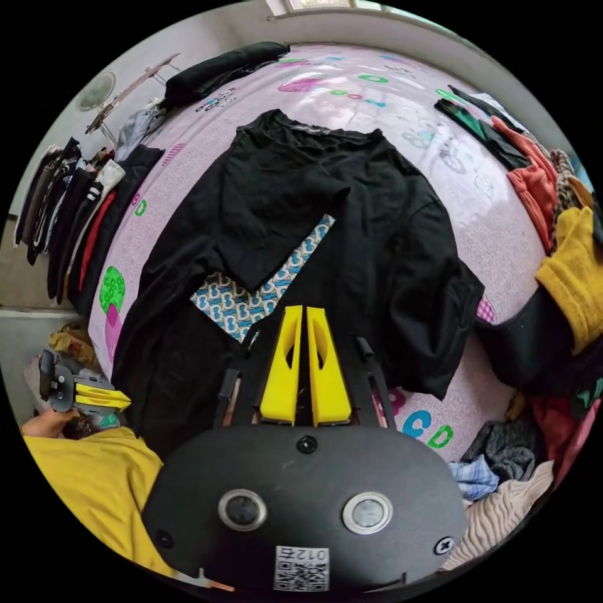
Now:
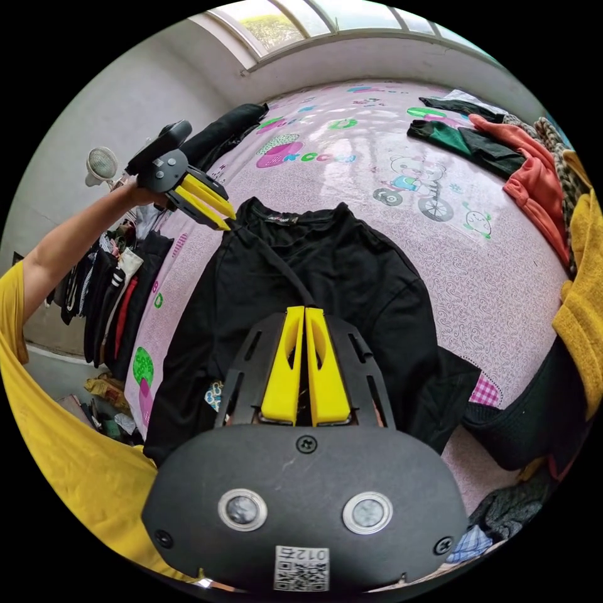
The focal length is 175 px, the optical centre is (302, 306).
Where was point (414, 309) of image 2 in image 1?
[440, 220]
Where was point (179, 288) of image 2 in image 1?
[170, 191]
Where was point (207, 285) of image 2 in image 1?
[214, 178]
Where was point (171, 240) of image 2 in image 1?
[162, 151]
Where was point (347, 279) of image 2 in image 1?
[379, 186]
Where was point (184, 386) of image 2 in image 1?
[168, 294]
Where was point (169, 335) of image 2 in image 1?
[150, 242]
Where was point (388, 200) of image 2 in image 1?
[414, 143]
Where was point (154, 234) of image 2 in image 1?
[142, 147]
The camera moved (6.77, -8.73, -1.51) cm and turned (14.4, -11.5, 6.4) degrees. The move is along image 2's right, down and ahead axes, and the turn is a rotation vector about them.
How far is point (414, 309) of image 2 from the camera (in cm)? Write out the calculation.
In image 1: (440, 220)
Lens distortion: too large to triangulate
Depth by eye ≈ 15.9 cm
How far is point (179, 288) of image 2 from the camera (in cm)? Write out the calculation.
In image 1: (170, 191)
Lens distortion: too large to triangulate
Depth by eye ≈ 36.7 cm
